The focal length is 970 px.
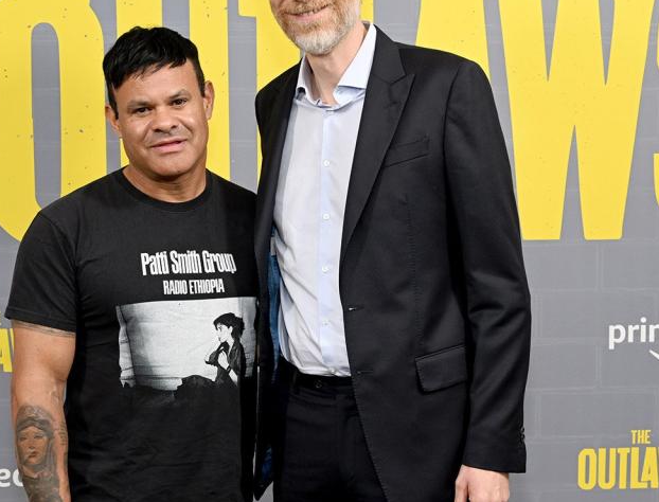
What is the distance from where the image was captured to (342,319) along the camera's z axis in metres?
1.62

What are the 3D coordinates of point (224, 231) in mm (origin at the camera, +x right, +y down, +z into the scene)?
(-190, -35, 1734)

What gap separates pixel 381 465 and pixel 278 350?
0.30 meters

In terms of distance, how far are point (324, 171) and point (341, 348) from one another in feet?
1.00

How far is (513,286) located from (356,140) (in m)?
0.36

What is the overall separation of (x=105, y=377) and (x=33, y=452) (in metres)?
0.17

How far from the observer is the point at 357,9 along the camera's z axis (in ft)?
5.58

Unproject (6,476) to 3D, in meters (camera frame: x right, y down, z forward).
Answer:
(-0.87, 0.61, 2.58)

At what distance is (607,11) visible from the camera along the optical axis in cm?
265

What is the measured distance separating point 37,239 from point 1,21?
1124mm

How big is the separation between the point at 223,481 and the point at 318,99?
0.70 metres

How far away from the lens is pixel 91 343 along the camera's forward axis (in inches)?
64.9

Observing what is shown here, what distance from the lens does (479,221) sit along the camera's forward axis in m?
1.55

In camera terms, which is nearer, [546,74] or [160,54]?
[160,54]

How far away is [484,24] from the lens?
2.63 metres

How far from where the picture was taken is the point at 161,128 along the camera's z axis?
5.44ft

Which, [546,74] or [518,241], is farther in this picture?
[546,74]

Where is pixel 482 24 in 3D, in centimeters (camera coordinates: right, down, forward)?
(41, -61, 263)

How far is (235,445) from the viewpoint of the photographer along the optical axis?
5.58 ft

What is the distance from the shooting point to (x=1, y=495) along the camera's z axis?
2.58 m

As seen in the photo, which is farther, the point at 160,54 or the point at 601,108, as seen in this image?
the point at 601,108
